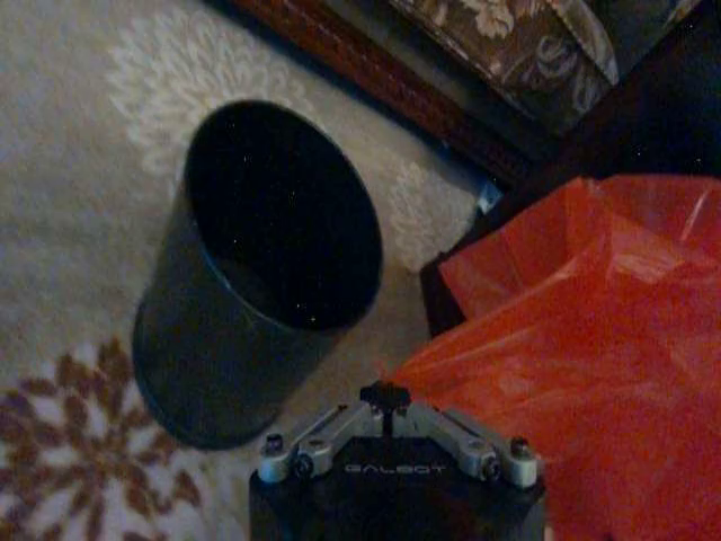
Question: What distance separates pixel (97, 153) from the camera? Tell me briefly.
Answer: The distance between the lens and pixel (97, 153) is 21.0 inches.

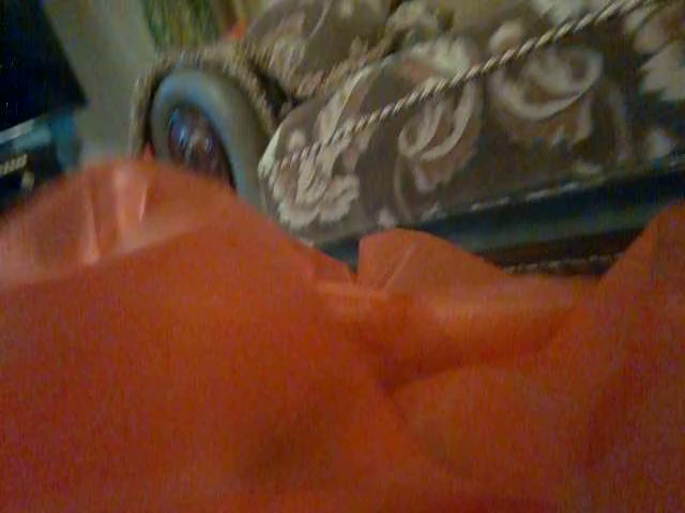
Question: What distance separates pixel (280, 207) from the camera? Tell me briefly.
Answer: The distance between the lens and pixel (280, 207) is 28.3 inches.

